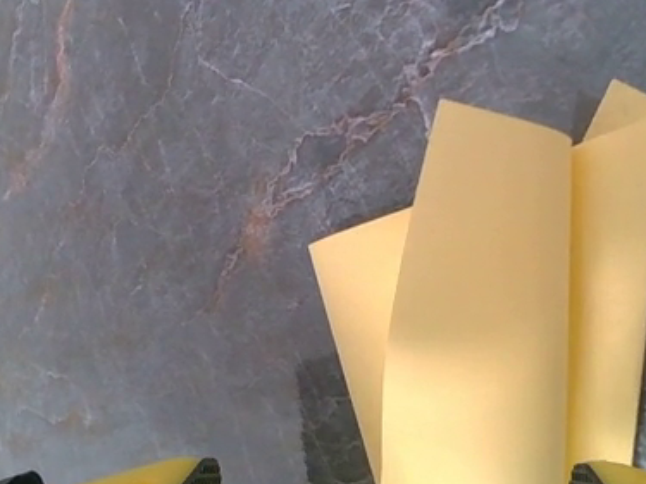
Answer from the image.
(1) Find the depth of pixel <626, 341>. No need to be exact. Tell me briefly.
Solution: The distance from the camera to pixel <626, 341> is 0.10 metres.
(2) Is pixel <290, 105> nearer the camera than pixel <621, 316> is? Reply YES or NO.
Solution: NO
(3) Say how far pixel <626, 341> is from pixel <138, 57>. No need to be exact. Tell me briefly.
Solution: A string stretched from pixel <626, 341> to pixel <138, 57> would measure 0.15 metres.
(4) Quick one: depth of pixel <634, 136>? No need to be exact. Tell me briefly.
Solution: Looking through the camera, pixel <634, 136> is about 0.09 metres away.
(5) Tell which is farther away: pixel <138, 57> or pixel <577, 321>. Tell me briefly.
Solution: In this photo, of pixel <138, 57> and pixel <577, 321>, the more distant one is pixel <138, 57>.
(6) Could you estimate how far pixel <4, 54> is from the camera? No need to be exact. Tell me briefly.
Solution: Pixel <4, 54> is at a depth of 0.27 metres.
